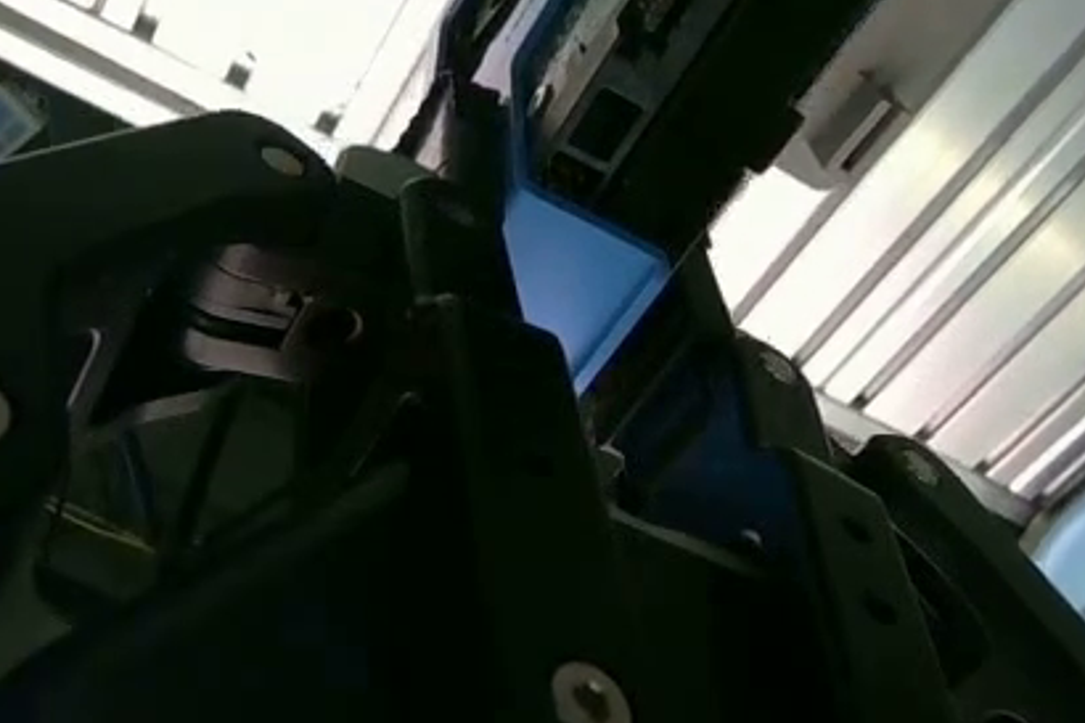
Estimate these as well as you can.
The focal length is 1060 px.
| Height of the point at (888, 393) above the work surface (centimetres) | 0.0 |
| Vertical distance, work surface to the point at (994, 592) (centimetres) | 32.4 |
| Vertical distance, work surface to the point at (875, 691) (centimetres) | 34.7 |
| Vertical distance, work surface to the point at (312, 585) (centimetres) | 34.7 |
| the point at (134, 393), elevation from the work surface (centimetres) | 31.8 |
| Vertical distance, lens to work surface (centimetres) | 39.8 |
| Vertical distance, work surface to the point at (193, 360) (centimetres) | 31.3 |
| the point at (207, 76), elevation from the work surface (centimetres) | 0.0 |
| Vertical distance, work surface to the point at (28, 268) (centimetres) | 33.1 |
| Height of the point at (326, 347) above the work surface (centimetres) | 30.8 |
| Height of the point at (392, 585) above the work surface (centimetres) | 34.4 |
